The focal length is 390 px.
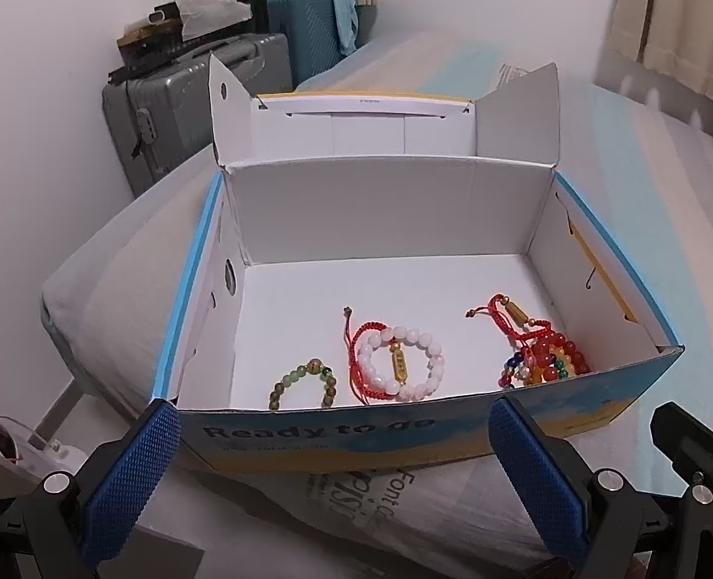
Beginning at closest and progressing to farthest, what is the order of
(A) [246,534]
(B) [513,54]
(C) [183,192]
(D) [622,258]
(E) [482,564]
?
(D) [622,258], (E) [482,564], (C) [183,192], (A) [246,534], (B) [513,54]

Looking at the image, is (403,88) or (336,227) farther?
(403,88)

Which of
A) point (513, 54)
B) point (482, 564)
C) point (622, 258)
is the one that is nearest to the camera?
point (622, 258)

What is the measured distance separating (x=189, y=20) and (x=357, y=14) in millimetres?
654

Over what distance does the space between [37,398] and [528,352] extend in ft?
3.456

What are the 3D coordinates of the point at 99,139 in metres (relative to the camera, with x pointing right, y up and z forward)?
(-0.597, 0.360, 0.706)

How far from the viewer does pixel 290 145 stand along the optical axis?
52.7 centimetres

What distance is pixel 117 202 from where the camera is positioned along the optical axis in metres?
0.824

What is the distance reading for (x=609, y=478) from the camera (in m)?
0.063

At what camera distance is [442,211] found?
1.232 feet

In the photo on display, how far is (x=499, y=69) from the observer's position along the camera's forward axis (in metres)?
0.969

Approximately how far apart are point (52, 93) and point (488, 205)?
856 millimetres

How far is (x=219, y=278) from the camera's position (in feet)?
0.980

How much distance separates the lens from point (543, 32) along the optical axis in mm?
965

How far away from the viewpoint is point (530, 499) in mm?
78

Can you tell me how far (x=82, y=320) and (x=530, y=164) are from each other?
1.751 feet

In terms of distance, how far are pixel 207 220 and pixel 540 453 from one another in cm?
26.1

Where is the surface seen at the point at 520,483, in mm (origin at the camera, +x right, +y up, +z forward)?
(44, -51, 86)

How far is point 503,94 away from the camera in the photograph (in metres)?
0.444

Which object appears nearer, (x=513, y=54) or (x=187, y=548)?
(x=187, y=548)

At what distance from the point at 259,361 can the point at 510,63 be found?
118.7cm

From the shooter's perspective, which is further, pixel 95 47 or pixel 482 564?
pixel 95 47

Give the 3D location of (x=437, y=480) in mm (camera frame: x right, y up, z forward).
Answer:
(66, -150, 273)
